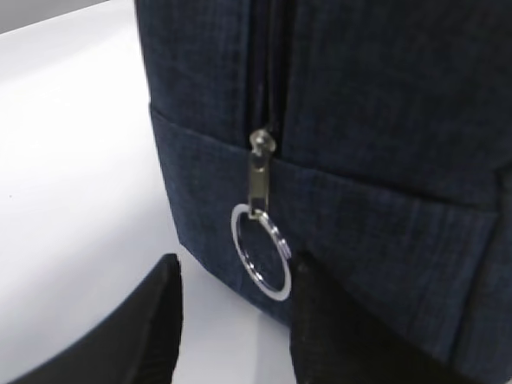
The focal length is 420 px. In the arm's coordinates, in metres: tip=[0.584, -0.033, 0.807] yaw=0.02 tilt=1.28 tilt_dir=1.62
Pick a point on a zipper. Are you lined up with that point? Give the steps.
Zipper: pixel (259, 169)
Going straight down, the gripper lands at: (245, 372)
Error right in the picture ≈ 0.009 m
Error up in the picture ≈ 0.015 m
Picture right, in the arm's axes = (cos(yaw), sin(yaw)) = (cos(0.02), sin(0.02)) = (1.000, 0.020)
Picture up, in the arm's axes = (-sin(yaw), cos(yaw)) = (-0.020, 1.000)
Move = error right * picture right + error up * picture up = 0.009 * (1.000, 0.020) + 0.015 * (-0.020, 1.000) = (0.009, 0.015) m
Target = tip + move = (0.584, -0.033) + (0.009, 0.015) = (0.593, -0.018) m
Distance to move = sqrt(0.009^2 + 0.015^2) = 0.017 m
Lined up (within 0.02 m)? 0.017 < 0.02, so yes
